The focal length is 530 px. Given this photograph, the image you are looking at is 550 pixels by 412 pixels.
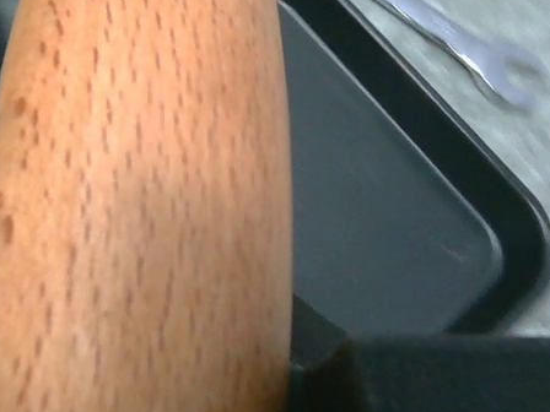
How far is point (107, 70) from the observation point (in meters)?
0.05

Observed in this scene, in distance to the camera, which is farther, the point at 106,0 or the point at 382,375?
the point at 106,0

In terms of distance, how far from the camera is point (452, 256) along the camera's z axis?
0.29m

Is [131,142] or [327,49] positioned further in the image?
[327,49]

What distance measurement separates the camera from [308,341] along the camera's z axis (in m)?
0.08

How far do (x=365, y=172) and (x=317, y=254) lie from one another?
0.06m

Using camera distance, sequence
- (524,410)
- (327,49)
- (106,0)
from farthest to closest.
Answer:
(327,49) > (106,0) > (524,410)

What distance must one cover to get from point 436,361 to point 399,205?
0.26m

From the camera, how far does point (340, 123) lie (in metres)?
0.30

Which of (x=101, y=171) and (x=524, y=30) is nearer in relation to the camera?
(x=101, y=171)

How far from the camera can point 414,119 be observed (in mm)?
299

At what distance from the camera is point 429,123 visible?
0.29 meters

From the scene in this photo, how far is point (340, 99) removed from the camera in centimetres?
30.4

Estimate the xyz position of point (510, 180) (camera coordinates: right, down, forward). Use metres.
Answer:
(0.117, -0.013, 0.285)

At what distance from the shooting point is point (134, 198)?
48 millimetres

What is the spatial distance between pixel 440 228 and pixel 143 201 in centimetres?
26.3

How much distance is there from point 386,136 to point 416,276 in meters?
0.08

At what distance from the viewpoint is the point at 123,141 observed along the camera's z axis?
0.05 meters

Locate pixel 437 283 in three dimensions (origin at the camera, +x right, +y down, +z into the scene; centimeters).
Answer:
(8.0, 3.9, 28.2)

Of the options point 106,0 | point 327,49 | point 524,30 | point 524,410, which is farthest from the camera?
point 524,30

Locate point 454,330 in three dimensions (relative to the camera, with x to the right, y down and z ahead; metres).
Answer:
(0.085, 0.060, 0.272)
